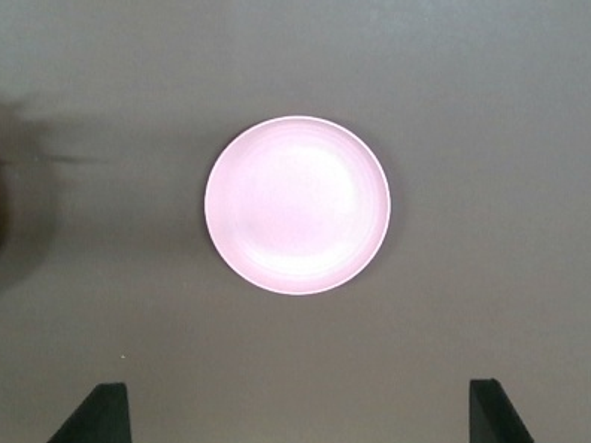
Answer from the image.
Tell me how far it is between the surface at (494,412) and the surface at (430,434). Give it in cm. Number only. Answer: 63.5
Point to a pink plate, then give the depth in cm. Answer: (297,206), 63.0 centimetres
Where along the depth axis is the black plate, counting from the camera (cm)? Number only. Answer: not in this picture
